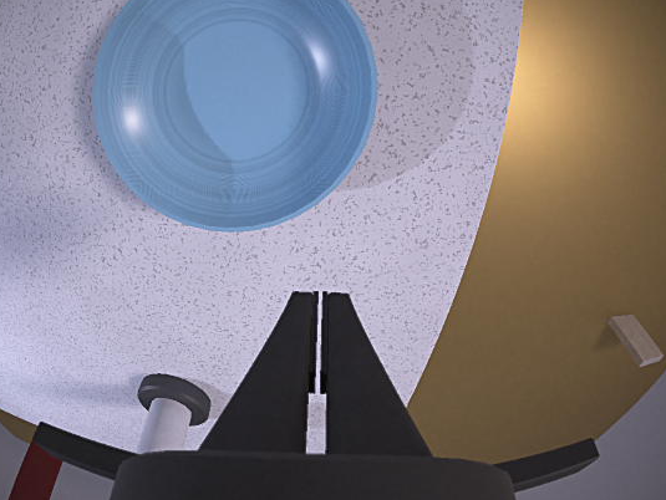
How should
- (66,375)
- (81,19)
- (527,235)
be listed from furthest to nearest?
(527,235), (66,375), (81,19)

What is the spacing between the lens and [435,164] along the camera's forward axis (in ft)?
0.655

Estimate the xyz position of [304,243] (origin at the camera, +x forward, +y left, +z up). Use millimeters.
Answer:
(227, 20, 5)

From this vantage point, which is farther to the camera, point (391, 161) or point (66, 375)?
point (66, 375)

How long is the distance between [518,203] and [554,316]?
2.643ft

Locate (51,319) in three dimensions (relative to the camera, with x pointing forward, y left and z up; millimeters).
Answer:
(262, 314, -73)

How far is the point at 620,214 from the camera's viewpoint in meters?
1.132

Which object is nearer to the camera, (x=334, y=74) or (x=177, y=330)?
(x=334, y=74)

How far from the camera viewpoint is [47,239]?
0.211 metres

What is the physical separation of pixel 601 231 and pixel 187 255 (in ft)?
5.537

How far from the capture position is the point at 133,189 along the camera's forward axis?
0.538ft

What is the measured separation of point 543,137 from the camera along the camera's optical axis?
3.154 feet

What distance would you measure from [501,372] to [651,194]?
1337 millimetres

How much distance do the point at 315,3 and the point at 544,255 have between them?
4.807 ft

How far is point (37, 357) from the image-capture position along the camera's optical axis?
30.2 cm

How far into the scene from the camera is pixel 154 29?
0.131m

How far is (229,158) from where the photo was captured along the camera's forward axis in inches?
7.40
